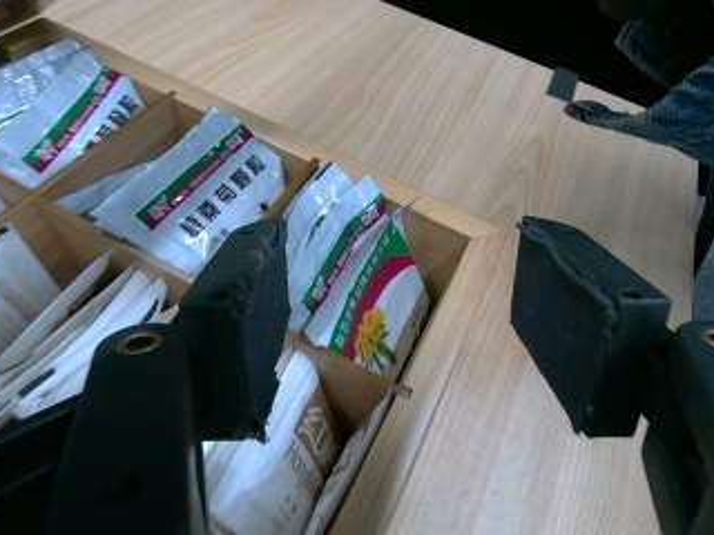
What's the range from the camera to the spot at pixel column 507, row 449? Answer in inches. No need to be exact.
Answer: ~8 inches.
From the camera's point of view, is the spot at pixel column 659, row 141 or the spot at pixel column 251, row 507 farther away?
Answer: The spot at pixel column 659, row 141.
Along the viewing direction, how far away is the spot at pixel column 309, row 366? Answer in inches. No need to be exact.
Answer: ~6 inches.
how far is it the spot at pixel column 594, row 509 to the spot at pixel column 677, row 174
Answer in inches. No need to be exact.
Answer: ~10 inches.
